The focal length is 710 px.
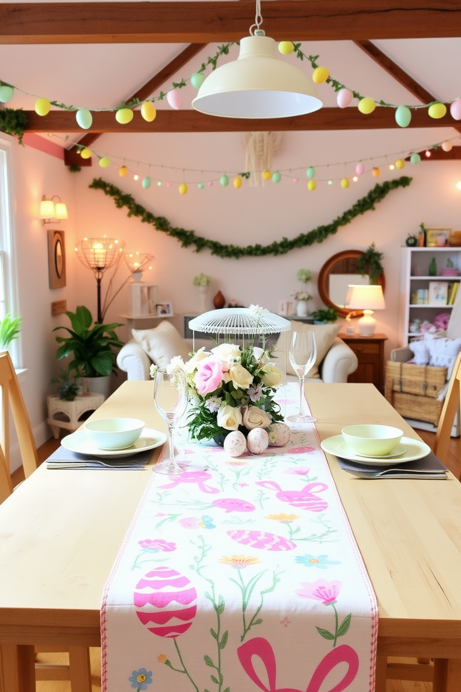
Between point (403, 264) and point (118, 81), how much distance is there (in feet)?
9.65

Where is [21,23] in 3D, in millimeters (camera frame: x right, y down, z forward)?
(-851, -1313, 2936)

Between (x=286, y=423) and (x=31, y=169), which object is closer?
(x=286, y=423)

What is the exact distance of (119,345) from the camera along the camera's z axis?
5.93 m

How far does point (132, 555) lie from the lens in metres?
1.30

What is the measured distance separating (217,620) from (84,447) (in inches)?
38.0

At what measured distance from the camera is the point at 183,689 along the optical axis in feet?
3.65

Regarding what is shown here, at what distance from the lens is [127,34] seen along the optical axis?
2960 millimetres

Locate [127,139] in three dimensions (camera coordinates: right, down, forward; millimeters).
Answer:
(-935, -1882, 6529)

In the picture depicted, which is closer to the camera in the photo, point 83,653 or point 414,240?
point 83,653

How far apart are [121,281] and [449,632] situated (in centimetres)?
587

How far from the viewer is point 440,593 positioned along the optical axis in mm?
1173

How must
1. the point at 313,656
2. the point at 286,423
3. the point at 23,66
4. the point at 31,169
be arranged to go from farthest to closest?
the point at 31,169, the point at 23,66, the point at 286,423, the point at 313,656

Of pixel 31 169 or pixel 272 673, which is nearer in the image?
pixel 272 673

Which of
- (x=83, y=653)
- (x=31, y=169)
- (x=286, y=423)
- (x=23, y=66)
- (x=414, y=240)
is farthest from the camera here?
(x=414, y=240)

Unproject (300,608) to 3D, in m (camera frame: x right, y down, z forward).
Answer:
(0.11, 0.42, 1.12)

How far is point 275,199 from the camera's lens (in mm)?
6628

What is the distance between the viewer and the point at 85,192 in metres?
6.59

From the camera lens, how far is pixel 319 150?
6.55m

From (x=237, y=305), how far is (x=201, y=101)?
15.6 feet

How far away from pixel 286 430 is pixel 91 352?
3883 mm

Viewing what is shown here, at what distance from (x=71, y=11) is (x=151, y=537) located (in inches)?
93.8

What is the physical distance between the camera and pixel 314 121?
501 centimetres
